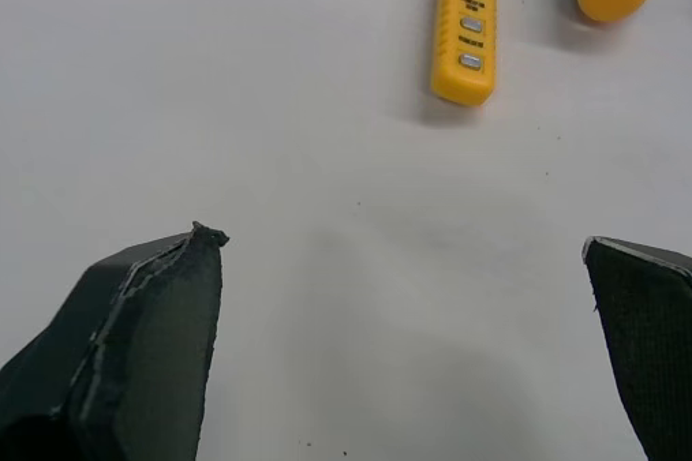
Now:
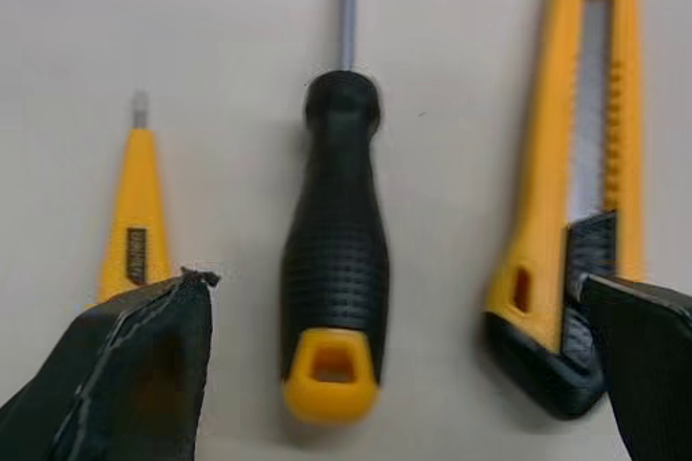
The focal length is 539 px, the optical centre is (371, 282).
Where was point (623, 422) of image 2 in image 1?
on the gripper
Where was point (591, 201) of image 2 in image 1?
out of view
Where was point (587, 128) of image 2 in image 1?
out of view
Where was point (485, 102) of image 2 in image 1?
out of view
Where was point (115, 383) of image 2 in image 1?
on the gripper
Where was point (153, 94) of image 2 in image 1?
out of view
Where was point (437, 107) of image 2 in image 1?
out of view
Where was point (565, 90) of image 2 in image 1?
out of view
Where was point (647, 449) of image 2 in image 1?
on the gripper
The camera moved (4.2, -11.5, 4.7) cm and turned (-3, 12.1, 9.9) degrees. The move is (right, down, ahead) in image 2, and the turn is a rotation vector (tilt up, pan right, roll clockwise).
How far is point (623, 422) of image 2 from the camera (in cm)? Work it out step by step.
Match in image 1: it moves with the camera, so can't triangulate
Depth by eye ~ 8.4 cm
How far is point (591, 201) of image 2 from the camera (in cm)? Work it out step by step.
Match in image 1: out of view, so can't triangulate
Depth by eye ~ 13.7 cm
